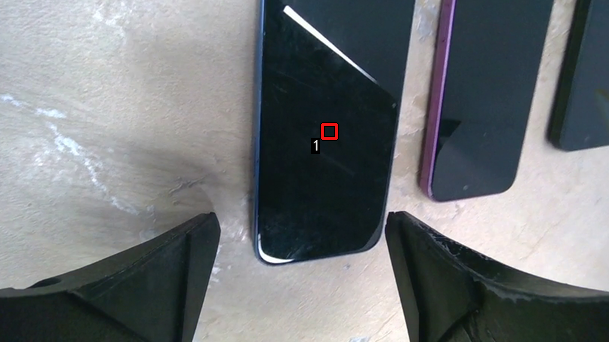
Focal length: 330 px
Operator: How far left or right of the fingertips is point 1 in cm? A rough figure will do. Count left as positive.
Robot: -1
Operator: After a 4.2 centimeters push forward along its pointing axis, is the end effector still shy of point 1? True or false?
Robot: false
